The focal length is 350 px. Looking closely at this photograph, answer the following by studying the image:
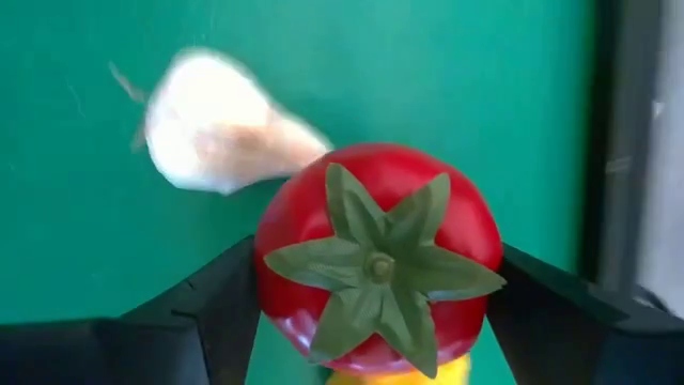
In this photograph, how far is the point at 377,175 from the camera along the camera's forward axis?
0.082 m

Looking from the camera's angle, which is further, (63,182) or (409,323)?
(63,182)

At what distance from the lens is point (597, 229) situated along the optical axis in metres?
0.155

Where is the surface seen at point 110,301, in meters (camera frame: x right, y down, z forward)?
(-0.100, 0.046, 0.149)

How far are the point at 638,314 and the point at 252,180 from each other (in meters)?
0.104

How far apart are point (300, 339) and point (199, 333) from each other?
2.8 centimetres

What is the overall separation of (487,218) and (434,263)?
2.1cm

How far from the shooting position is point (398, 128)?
148mm

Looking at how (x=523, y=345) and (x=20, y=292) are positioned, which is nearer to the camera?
(x=523, y=345)

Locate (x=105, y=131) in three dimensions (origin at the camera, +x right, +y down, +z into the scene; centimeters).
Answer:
(-9.5, -2.5, 13.8)

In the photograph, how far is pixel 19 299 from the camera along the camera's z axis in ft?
0.478

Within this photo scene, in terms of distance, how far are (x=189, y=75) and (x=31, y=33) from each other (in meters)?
0.079

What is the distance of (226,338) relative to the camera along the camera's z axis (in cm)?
7.4

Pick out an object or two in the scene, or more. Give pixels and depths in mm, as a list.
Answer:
- tomato [376,257]: 75 mm

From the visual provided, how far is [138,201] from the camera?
5.65 inches

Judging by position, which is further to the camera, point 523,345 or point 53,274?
point 53,274

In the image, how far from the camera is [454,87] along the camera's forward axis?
0.147m

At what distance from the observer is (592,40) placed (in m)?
0.148
